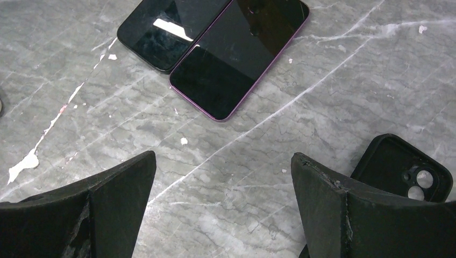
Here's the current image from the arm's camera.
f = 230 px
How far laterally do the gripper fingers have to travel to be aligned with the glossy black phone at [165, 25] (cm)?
left 6.1
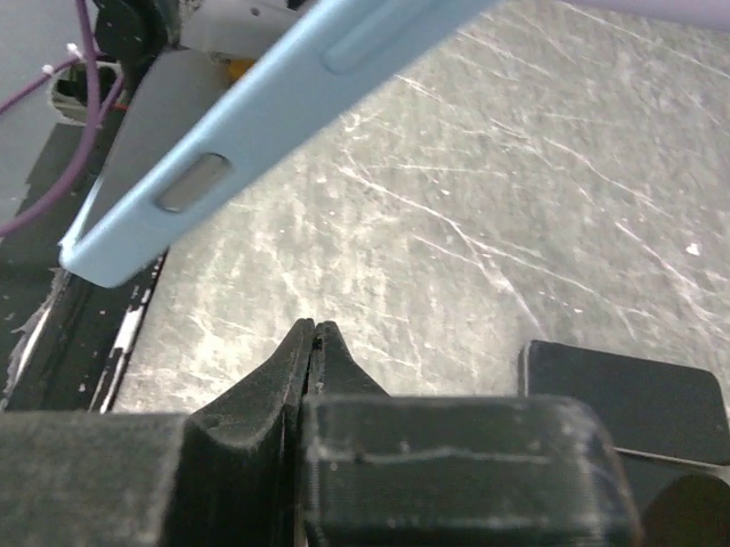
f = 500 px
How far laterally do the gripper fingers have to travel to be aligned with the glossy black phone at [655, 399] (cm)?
right 23.3
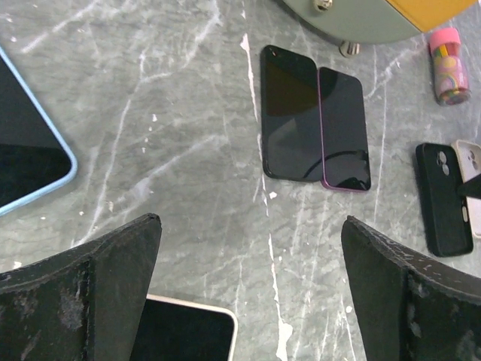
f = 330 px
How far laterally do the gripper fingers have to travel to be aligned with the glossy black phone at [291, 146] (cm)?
right 3.4
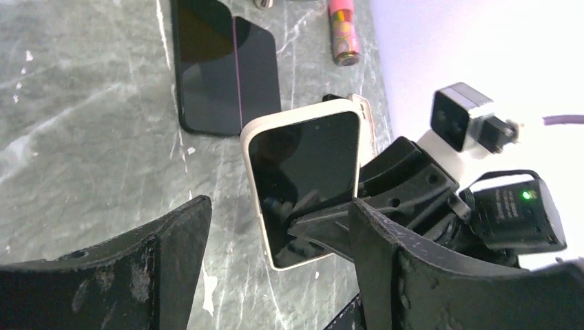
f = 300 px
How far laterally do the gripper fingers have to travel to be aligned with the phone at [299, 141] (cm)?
right 1.0
